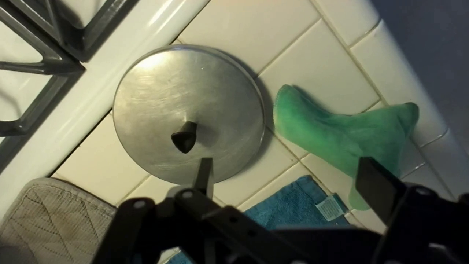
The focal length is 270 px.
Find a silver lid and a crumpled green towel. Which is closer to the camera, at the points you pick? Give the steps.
Silver lid: at (220, 84), depth ≈ 26.1 cm
Crumpled green towel: at (336, 135), depth ≈ 22.6 cm
Compare the depths: 22.6 < 26.1
Answer: crumpled green towel
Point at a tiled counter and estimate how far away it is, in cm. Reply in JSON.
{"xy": [245, 29], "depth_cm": 25.8}
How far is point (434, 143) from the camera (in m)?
0.314
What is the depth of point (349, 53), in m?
0.267
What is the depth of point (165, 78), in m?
0.260
